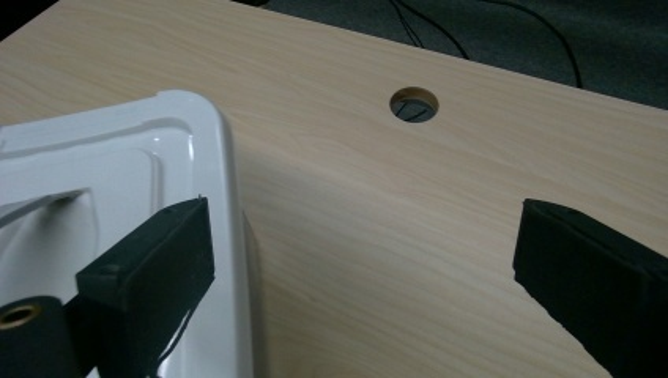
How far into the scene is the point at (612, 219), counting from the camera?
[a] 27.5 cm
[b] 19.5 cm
[a] 27.5 cm
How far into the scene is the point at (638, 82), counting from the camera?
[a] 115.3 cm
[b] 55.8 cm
[a] 115.3 cm
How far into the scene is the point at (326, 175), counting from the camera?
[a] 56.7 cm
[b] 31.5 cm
[b] 31.5 cm
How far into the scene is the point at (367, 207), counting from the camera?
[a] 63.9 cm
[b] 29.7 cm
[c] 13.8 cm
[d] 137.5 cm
[b] 29.7 cm
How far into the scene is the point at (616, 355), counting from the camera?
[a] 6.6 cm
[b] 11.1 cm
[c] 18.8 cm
[a] 6.6 cm
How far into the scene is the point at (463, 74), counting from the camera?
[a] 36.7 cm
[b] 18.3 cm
[a] 36.7 cm
